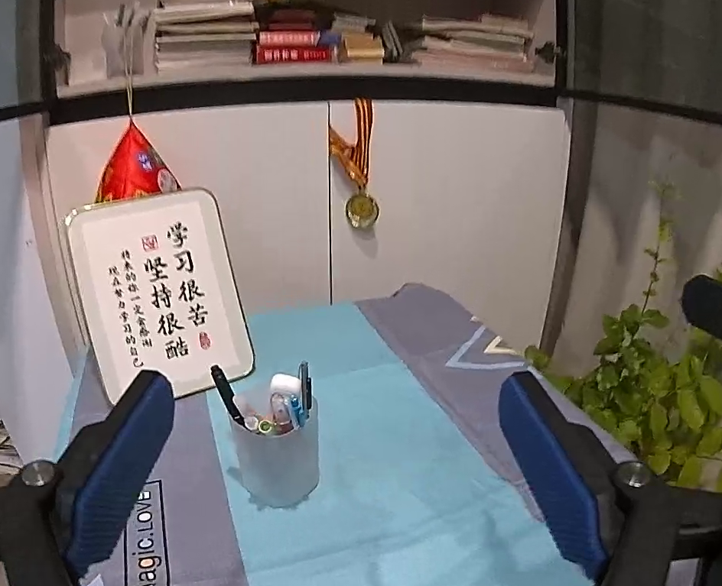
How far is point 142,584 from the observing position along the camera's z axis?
0.291m

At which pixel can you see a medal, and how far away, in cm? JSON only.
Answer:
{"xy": [362, 208], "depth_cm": 84.7}

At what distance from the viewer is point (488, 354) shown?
61.9cm

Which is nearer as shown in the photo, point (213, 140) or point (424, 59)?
point (213, 140)

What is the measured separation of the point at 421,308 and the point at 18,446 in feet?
3.103

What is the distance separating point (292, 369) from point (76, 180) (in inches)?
20.23

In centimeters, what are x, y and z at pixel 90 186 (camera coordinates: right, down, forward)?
(-47.3, -18.0, 70.8)

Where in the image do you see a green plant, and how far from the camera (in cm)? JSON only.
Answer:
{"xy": [668, 403], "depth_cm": 67.6}

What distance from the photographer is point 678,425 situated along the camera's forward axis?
2.170ft

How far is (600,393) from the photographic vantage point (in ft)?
2.249

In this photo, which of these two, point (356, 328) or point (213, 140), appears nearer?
point (356, 328)

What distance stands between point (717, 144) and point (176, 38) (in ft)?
3.236

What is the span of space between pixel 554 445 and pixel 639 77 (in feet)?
2.990

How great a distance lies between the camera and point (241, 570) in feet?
1.055

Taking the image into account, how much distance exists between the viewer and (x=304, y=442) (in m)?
0.362

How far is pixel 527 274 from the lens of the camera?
3.407ft

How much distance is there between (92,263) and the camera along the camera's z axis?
468 millimetres

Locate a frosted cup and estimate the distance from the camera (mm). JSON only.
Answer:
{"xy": [275, 454], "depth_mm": 354}

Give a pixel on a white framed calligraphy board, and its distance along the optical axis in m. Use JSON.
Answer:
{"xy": [159, 287], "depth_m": 0.511}

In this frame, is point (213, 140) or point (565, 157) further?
point (565, 157)

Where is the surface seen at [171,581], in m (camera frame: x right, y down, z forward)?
(-0.146, 0.234, 0.301)
